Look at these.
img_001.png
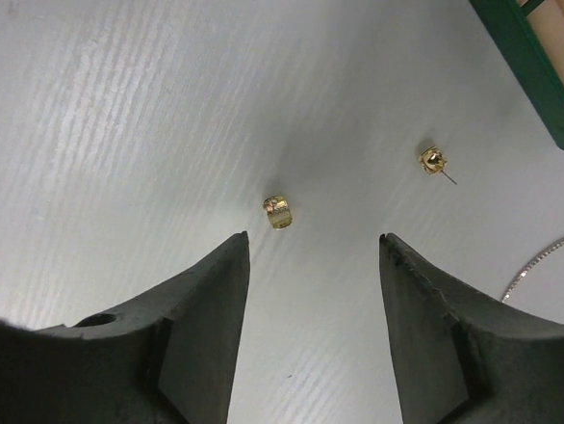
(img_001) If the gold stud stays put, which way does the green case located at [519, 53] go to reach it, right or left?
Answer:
left
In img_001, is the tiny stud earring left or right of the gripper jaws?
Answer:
right
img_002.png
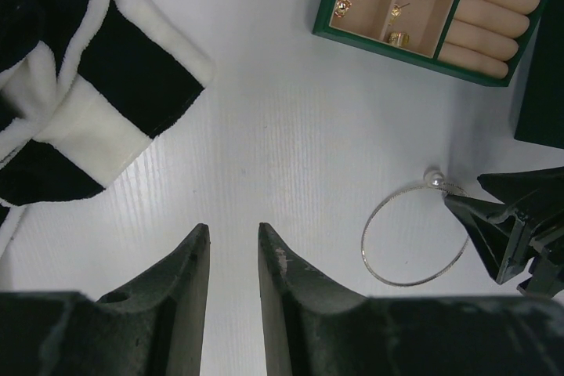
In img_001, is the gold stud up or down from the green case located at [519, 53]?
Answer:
down
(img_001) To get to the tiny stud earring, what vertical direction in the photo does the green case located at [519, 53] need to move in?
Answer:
down
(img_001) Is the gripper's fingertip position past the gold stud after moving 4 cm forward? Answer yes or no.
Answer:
yes
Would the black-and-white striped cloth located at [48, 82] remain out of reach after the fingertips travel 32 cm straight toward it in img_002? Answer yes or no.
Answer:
no
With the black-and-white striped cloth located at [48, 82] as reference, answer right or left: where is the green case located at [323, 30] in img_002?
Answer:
right
